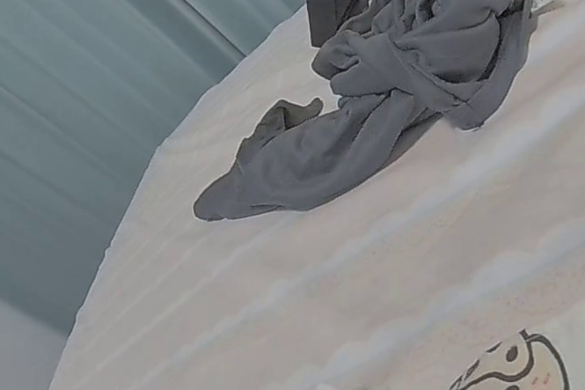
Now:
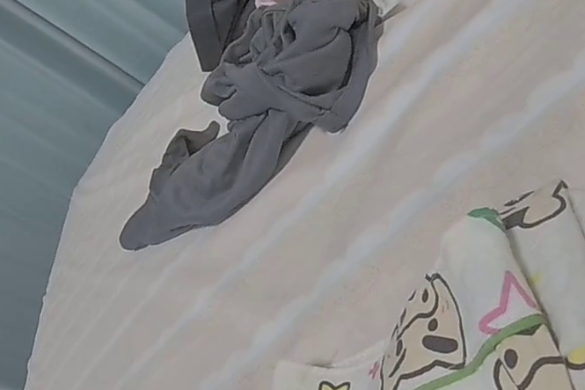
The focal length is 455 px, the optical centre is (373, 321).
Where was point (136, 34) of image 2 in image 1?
[245, 4]
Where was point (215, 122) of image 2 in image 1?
[320, 99]
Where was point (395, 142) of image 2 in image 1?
[550, 153]
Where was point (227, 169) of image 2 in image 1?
[330, 149]
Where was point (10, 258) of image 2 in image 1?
[84, 204]
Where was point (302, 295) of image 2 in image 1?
[404, 316]
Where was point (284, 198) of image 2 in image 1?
[394, 195]
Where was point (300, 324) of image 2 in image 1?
[397, 353]
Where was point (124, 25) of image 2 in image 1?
out of view
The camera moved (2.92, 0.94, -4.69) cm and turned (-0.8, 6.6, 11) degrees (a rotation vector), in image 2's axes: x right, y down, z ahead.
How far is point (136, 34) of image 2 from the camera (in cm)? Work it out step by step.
Same point in image 1: (245, 4)
Lens distortion: too large to triangulate
Estimated depth ≈ 114.9 cm
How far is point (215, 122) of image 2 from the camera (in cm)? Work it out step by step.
Same point in image 1: (320, 99)
Lens distortion: too large to triangulate
Estimated depth ≈ 46.8 cm
